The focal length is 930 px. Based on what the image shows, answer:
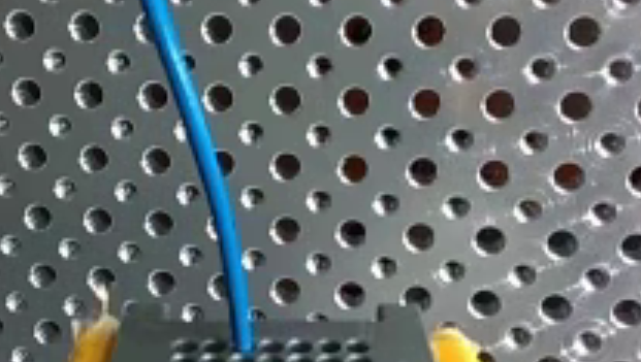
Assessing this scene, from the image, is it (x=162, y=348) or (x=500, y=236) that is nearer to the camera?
(x=162, y=348)

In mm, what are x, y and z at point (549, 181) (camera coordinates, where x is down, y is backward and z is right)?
(0, -271, 65)

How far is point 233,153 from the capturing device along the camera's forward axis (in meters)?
0.28

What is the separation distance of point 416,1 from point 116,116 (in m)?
0.10

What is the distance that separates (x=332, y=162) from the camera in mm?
276

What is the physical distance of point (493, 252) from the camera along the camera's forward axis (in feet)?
0.92

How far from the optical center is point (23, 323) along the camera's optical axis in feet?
0.99

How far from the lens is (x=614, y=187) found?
0.883ft

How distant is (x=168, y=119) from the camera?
279 millimetres

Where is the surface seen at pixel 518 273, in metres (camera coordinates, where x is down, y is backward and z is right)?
(0.028, -0.283, 0.059)

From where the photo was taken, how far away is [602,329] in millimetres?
281

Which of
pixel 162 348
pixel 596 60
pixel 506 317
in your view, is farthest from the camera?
pixel 506 317

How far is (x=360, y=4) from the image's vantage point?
26.3 cm

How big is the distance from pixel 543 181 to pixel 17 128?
159 millimetres

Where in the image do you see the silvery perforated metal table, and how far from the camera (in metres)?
(620, 137), 0.266 metres

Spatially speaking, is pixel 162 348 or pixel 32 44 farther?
pixel 32 44

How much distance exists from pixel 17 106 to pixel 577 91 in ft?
0.54

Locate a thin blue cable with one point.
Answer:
(178, 72)

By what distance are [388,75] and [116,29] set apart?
81 mm
